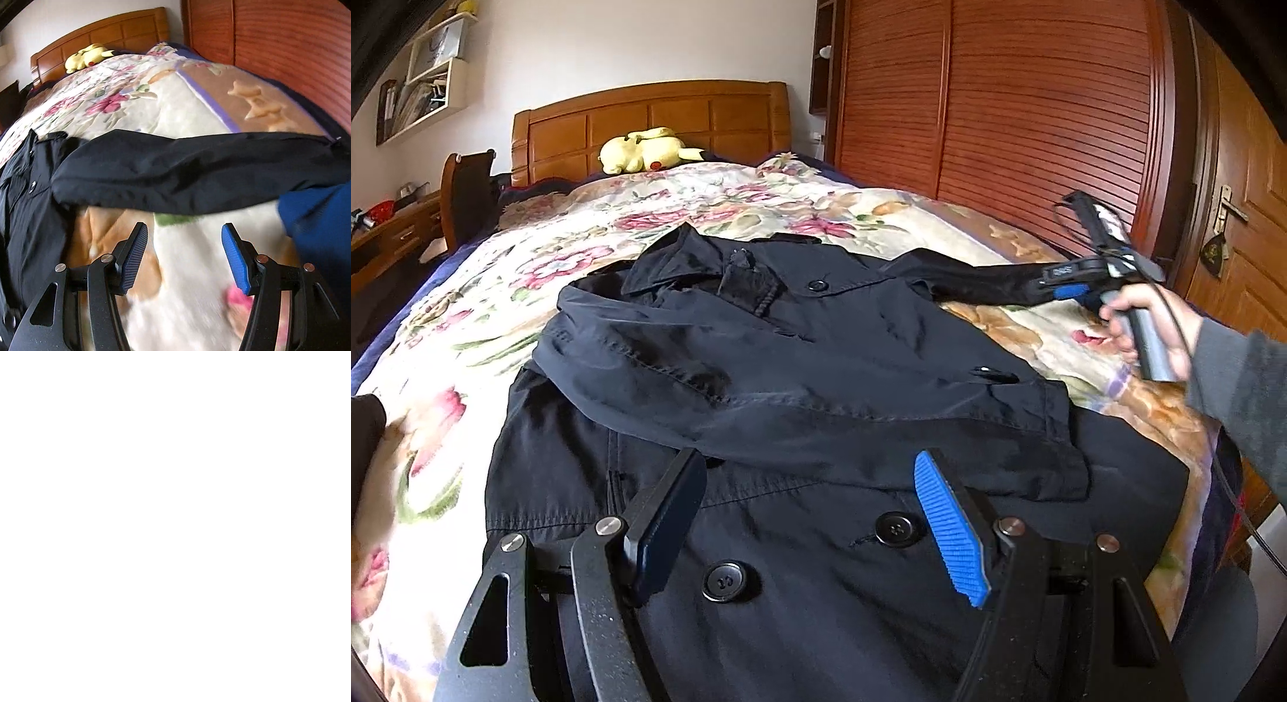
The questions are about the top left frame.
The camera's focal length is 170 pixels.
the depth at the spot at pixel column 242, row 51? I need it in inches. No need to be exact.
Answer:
Estimated at 16 inches.
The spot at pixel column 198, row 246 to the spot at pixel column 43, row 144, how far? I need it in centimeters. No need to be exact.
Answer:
The distance is about 38 centimeters.
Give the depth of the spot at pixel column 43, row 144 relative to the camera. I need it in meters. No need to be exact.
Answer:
Maybe 0.29 meters.
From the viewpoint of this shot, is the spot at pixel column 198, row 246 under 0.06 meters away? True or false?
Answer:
False
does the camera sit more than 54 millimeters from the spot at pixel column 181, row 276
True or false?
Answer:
True
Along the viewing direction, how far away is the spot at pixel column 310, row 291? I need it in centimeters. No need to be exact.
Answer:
Maybe 4 centimeters.
